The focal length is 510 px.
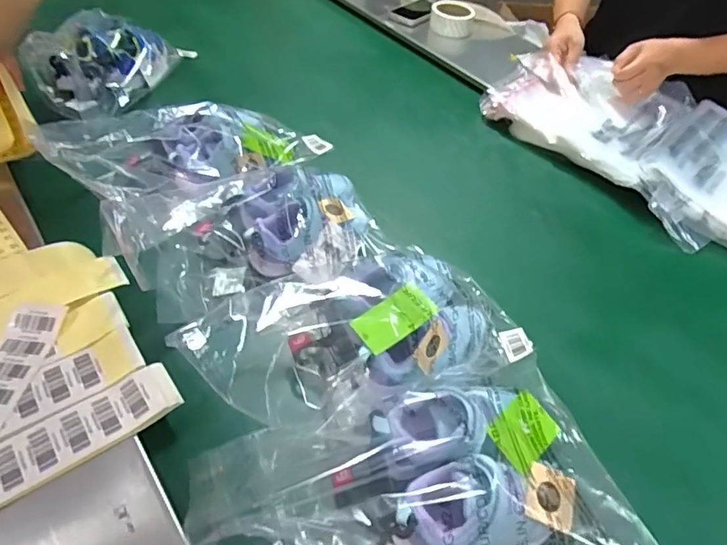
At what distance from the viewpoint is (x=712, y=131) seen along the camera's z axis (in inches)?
30.92

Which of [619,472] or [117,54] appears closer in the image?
[619,472]

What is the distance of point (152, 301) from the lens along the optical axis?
0.549 meters

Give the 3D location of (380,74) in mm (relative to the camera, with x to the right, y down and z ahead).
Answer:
(36, -403, 1019)

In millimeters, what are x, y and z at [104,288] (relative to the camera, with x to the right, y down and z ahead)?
(-269, 16, 535)

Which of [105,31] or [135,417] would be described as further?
[105,31]

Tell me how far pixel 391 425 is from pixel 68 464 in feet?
0.877

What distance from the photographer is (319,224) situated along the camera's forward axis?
604mm

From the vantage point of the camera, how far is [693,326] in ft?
2.003

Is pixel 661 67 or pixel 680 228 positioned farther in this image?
pixel 661 67

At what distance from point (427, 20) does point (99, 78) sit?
673 millimetres

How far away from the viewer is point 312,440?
1.517 ft

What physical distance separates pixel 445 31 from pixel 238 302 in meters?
0.857

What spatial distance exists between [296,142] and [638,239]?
498 millimetres

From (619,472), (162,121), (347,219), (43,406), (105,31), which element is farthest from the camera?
(105,31)

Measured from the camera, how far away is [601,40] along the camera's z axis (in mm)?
1082

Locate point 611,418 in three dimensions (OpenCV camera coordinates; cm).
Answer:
(26.5, 15.5, 54.2)

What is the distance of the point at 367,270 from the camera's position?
543mm

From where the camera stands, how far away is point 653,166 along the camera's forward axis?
29.04 inches

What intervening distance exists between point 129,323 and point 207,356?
0.156 m

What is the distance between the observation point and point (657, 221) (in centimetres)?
72.2

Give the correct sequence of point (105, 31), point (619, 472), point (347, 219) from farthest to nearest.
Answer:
point (105, 31) > point (347, 219) > point (619, 472)

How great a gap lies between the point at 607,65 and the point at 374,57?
457mm
